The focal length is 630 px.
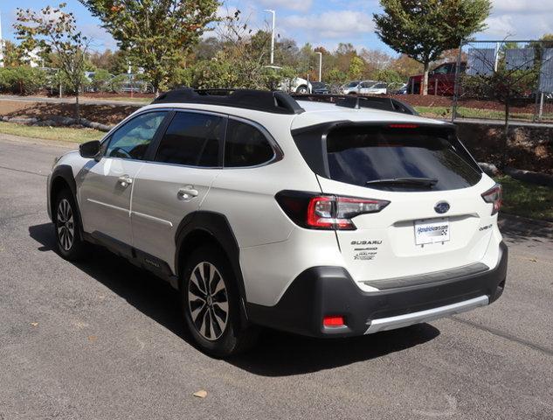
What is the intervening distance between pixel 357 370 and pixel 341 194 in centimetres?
129

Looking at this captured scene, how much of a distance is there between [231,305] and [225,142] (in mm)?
1163

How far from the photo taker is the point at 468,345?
4.70 meters

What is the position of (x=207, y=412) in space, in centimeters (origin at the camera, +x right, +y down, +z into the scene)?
(-40, 116, 362)

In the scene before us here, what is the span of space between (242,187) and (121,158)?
191 centimetres

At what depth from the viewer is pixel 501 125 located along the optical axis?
14375 mm

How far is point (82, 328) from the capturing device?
15.9ft

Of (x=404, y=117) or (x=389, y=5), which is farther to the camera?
(x=389, y=5)

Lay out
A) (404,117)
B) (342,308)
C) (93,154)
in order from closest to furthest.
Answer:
(342,308) < (404,117) < (93,154)

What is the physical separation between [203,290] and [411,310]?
1.45 meters

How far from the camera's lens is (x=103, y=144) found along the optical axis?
607 cm

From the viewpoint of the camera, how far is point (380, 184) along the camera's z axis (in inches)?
153

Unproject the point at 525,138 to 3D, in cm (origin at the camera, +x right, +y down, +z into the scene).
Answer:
(542, -155, 1377)

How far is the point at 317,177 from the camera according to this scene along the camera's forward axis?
3766mm

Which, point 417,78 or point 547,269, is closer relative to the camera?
point 547,269

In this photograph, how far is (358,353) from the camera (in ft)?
14.9

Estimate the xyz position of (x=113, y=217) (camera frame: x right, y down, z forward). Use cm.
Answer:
(-143, 7, 554)

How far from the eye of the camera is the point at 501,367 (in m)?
4.31

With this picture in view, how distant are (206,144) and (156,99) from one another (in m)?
1.18

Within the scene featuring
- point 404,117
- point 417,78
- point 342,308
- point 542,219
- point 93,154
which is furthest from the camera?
point 417,78

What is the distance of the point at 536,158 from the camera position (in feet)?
43.6

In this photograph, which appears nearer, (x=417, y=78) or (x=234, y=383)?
(x=234, y=383)

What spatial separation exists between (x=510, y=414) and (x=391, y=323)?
85cm
